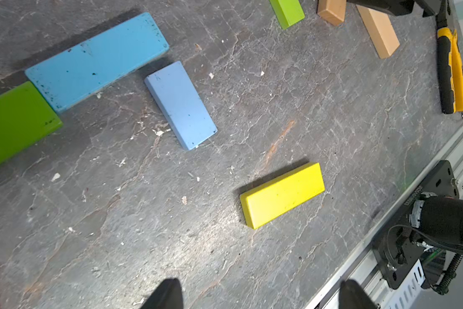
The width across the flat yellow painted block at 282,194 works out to 1.3 inches.
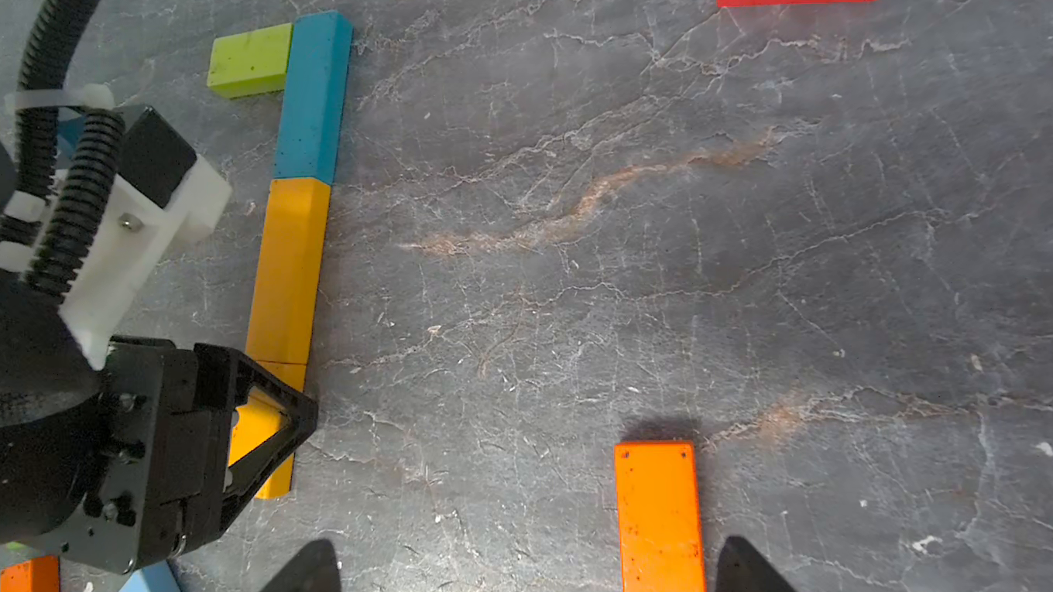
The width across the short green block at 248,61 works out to 1.4 inches.
